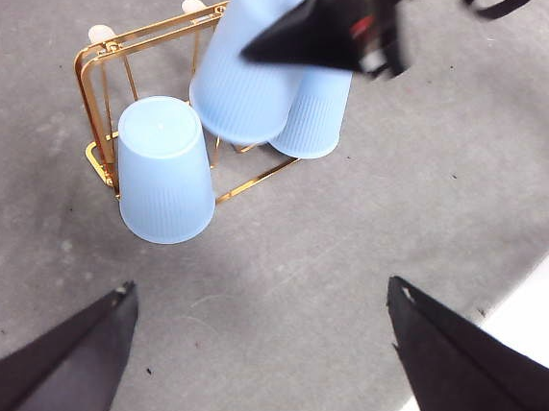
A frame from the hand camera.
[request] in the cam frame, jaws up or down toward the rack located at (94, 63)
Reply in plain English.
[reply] To face the rack located at (94, 63) head-on, the arm should shift in its camera frame up.
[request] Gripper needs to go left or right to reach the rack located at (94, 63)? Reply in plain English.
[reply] Relative to my fingers, the rack located at (94, 63) is on my left.
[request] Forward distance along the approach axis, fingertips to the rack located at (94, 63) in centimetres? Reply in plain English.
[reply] Ignoring sideways offset, the rack located at (94, 63) is ahead of the fingertips along the gripper's pointing direction by 20.8cm.
